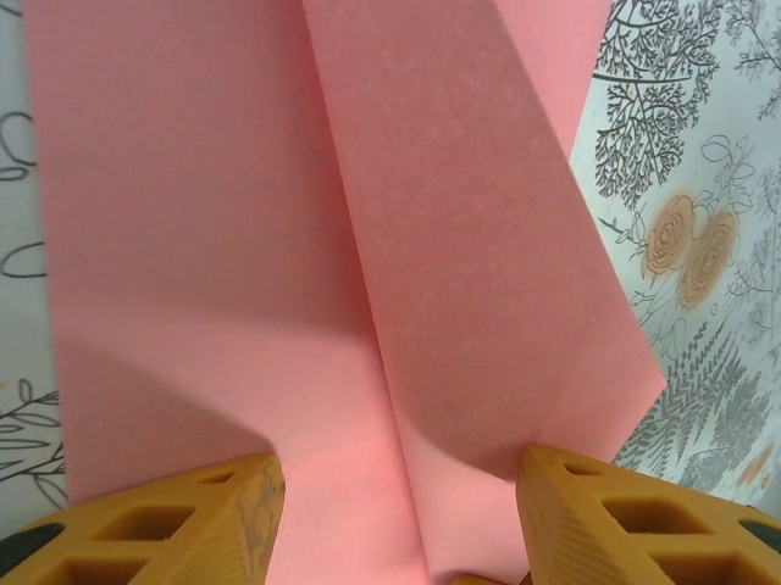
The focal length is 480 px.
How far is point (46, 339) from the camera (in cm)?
6.2
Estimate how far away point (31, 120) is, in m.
0.05
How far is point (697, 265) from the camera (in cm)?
17.7
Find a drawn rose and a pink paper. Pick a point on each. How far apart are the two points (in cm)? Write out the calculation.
Drawn rose: pixel (709, 258), depth ≈ 18.2 cm
Pink paper: pixel (514, 346), depth ≈ 8.5 cm
Difference across the image ≈ 10.4 cm
Depth difference = 18.2 - 8.5 = 9.7 cm
Total distance = √(difference across the image² + depth difference²) = √(10.4² + 9.7²) = 14.2 cm
